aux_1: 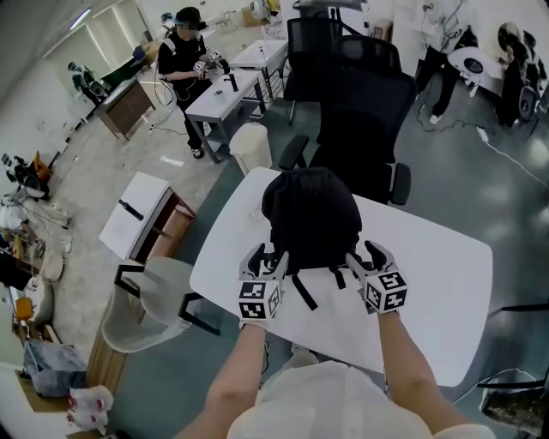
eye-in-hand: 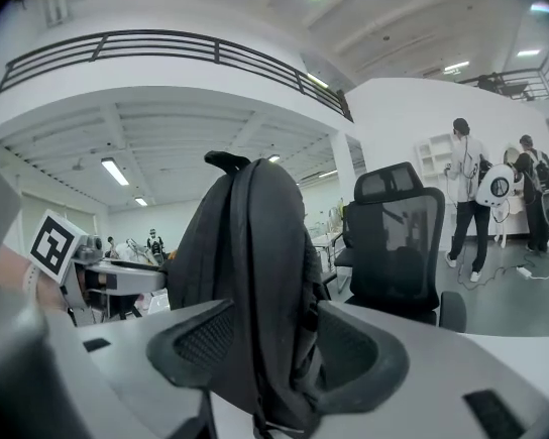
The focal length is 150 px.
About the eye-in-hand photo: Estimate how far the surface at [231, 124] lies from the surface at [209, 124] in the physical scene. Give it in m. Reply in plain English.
Best guess: 0.34 m.
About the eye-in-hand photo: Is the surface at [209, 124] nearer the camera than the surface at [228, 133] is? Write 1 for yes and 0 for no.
1
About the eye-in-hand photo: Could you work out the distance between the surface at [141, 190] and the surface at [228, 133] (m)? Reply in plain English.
Around 3.05 m, point to point.
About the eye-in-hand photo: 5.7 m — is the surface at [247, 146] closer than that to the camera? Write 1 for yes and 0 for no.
1
